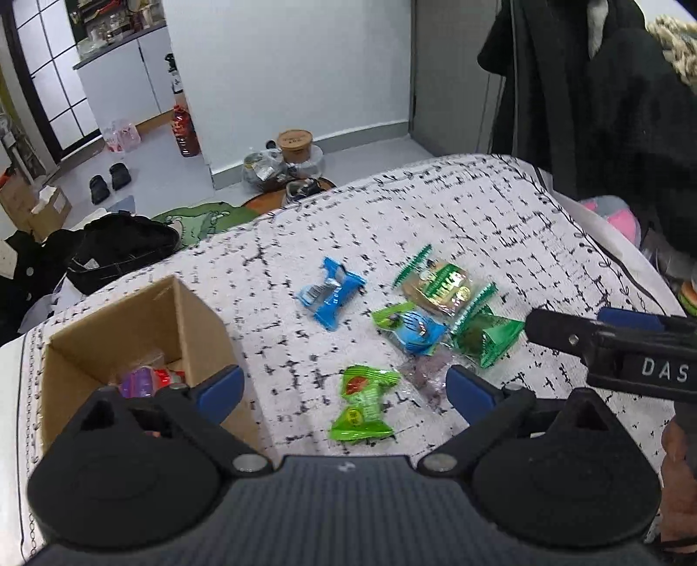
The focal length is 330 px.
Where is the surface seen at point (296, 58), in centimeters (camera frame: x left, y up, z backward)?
(18.5, 87.5, -98.1)

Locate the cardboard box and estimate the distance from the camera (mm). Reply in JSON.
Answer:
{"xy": [130, 331], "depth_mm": 226}

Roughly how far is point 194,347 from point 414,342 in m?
0.159

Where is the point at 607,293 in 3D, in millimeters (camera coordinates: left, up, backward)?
(-267, -3, -249)

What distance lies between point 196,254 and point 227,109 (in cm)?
99.1

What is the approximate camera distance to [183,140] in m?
1.346

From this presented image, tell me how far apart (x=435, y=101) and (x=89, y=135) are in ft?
9.106

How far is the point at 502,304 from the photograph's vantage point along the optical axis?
0.903 feet

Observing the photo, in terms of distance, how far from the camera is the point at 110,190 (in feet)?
4.506

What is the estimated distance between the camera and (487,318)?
0.242m

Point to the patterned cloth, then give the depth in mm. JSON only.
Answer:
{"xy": [436, 208], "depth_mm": 361}

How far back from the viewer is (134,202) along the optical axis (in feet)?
4.163

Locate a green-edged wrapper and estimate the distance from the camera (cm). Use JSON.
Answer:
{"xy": [439, 284], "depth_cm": 27.7}

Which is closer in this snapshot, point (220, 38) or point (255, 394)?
point (255, 394)

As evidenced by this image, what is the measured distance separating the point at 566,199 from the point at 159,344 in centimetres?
48.2

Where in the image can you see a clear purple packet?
(420, 376)

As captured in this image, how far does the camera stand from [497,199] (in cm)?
35.4

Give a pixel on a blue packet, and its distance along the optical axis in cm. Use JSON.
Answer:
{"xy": [331, 294], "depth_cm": 28.1}

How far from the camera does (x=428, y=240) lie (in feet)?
1.050

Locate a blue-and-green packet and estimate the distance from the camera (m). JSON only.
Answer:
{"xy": [412, 326], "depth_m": 0.252}

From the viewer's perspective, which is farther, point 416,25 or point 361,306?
point 416,25

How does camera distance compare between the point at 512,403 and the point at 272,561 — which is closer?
the point at 272,561

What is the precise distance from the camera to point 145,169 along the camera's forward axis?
1.450 meters
